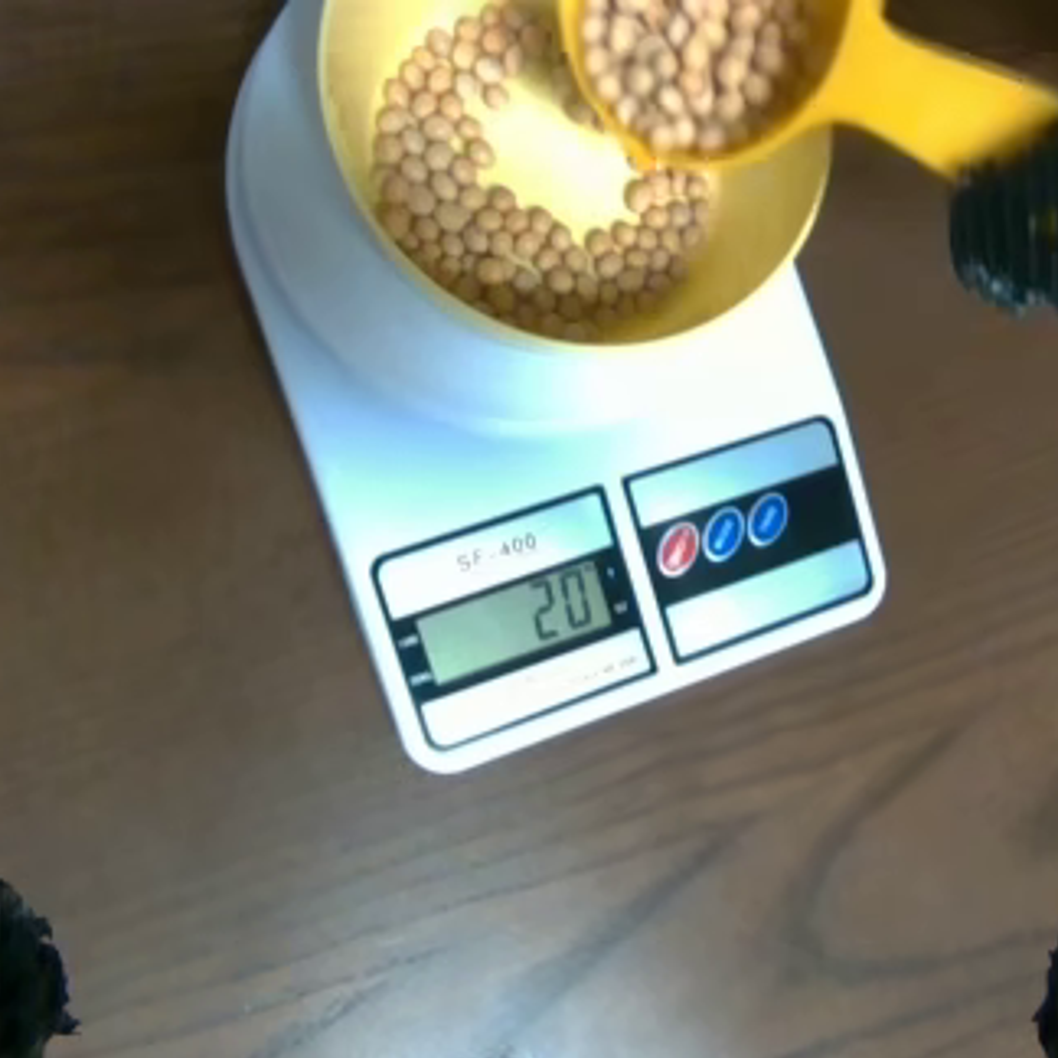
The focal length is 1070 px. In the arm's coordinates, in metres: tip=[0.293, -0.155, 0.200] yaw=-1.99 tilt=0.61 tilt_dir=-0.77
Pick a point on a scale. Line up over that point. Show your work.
Scale: at (341, 393)
Spot straight below the gripper: (379, 790)
Offset right in the picture ≈ -0.016 m
Offset up in the picture ≈ 0.104 m
Picture right, in the arm's axes = (cos(yaw), sin(yaw)) = (cos(-1.99), sin(-1.99)) = (-0.407, -0.913)
Picture up, in the arm's axes = (-sin(yaw), cos(yaw)) = (0.913, -0.407)
Move = offset right × picture right + offset up × picture up = -0.016 × (-0.407, -0.913) + 0.104 × (0.913, -0.407) = (0.101, -0.028) m
Goal = tip + move = (0.293, -0.155) + (0.101, -0.028) = (0.394, -0.183) m
Length of the move = √(0.101² + (-0.028)²) = 0.105 m
Lined up before the move (within 0.02 m)? 0.105 ≥ 0.02, so no
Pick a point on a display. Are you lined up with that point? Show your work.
Display: at (527, 612)
Spot straight below the gripper: (379, 790)
Offset right in the picture ≈ 0.037 m
Offset up in the picture ≈ 0.049 m
Picture right, in the arm's axes = (cos(yaw), sin(yaw)) = (cos(-1.99), sin(-1.99)) = (-0.407, -0.913)
Picture up, in the arm's axes = (-sin(yaw), cos(yaw)) = (0.913, -0.407)
Move = offset right × picture right + offset up × picture up = 0.037 × (-0.407, -0.913) + 0.049 × (0.913, -0.407) = (0.030, -0.054) m
Goal = tip + move = (0.293, -0.155) + (0.030, -0.054) = (0.323, -0.209) m
Length of the move = √(0.030² + (-0.054)²) = 0.062 m
Lined up (within 0.02 m)? 0.062 ≥ 0.02, so no
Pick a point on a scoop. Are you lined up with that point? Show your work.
Scoop: at (700, 70)
Spot straight below the gripper: (379, 790)
Offset right in the picture ≈ 0.048 m
Offset up in the picture ≈ 0.147 m
Picture right, in the arm's axes = (cos(yaw), sin(yaw)) = (cos(-1.99), sin(-1.99)) = (-0.407, -0.913)
Picture up, in the arm's axes = (-sin(yaw), cos(yaw)) = (0.913, -0.407)
Move = offset right × picture right + offset up × picture up = 0.048 × (-0.407, -0.913) + 0.147 × (0.913, -0.407) = (0.115, -0.104) m
Goal = tip + move = (0.293, -0.155) + (0.115, -0.104) = (0.408, -0.259) m
Length of the move = √(0.115² + (-0.104)²) = 0.155 m
Lined up (within 0.02 m)? 0.155 ≥ 0.02, so no
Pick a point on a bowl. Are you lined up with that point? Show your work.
Bowl: at (328, 83)
Spot straight below the gripper: (379, 790)
Offset right in the picture ≈ -0.022 m
Offset up in the picture ≈ 0.157 m
Picture right, in the arm's axes = (cos(yaw), sin(yaw)) = (cos(-1.99), sin(-1.99)) = (-0.407, -0.913)
Picture up, in the arm's axes = (-sin(yaw), cos(yaw)) = (0.913, -0.407)
Move = offset right × picture right + offset up × picture up = -0.022 × (-0.407, -0.913) + 0.157 × (0.913, -0.407) = (0.152, -0.044) m
Goal = tip + move = (0.293, -0.155) + (0.152, -0.044) = (0.445, -0.199) m
Length of the move = √(0.152² + (-0.044)²) = 0.158 m
Lined up (within 0.02 m)? 0.158 ≥ 0.02, so no
